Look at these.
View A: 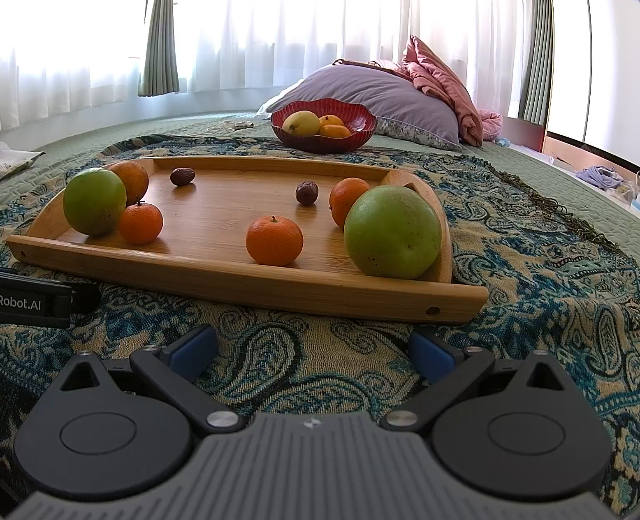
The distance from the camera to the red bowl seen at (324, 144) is 522 mm.
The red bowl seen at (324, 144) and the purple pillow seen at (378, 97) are 485 mm apart.
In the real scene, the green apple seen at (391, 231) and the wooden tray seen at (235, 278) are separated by 83 mm, point to point.
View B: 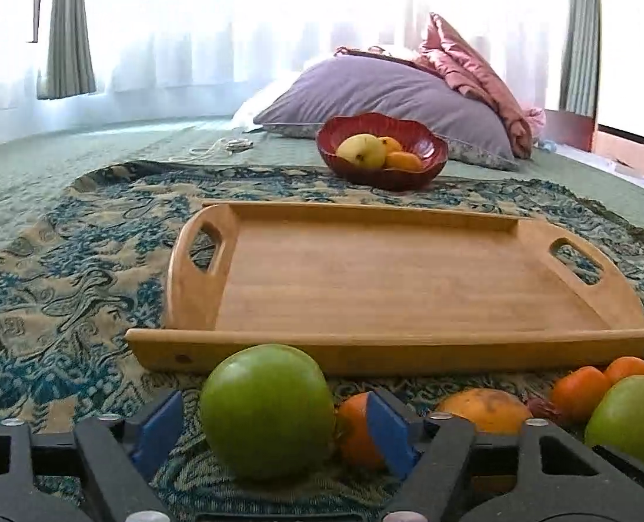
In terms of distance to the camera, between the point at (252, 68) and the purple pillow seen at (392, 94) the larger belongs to the point at (252, 68).
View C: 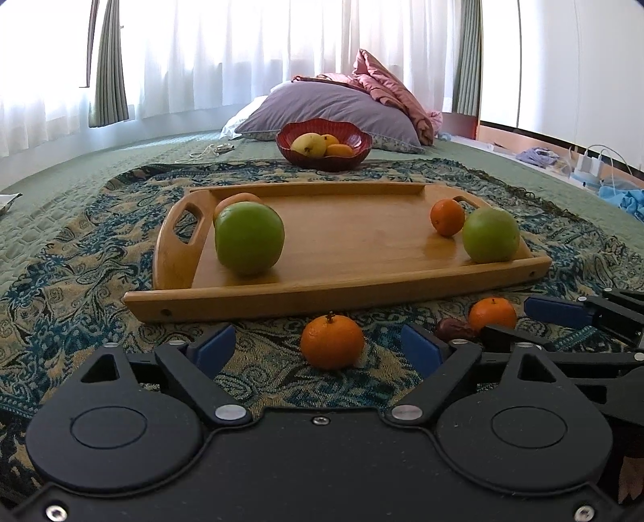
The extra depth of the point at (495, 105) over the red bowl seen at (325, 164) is 777 mm.
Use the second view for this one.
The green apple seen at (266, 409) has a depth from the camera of 151 mm.
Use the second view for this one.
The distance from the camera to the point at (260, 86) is 1651 mm.
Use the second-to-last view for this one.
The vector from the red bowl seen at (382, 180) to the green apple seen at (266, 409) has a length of 519 mm.
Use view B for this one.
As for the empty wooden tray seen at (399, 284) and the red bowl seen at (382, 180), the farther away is the red bowl.
